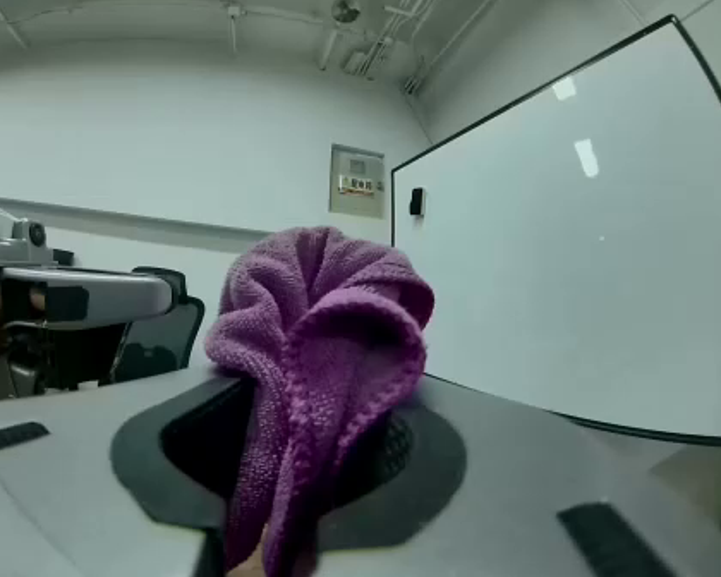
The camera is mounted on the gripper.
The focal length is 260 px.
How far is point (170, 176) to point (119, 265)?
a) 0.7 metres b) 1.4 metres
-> a)
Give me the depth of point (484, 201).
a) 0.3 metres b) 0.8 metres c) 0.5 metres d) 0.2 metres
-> b)
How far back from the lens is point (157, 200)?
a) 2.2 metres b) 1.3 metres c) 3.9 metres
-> b)
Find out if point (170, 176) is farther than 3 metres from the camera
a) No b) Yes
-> a)
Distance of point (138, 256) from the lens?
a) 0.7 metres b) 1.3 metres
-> b)
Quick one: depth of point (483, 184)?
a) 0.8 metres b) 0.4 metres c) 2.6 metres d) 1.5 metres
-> a)
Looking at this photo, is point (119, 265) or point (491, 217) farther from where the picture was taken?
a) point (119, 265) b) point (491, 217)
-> a)
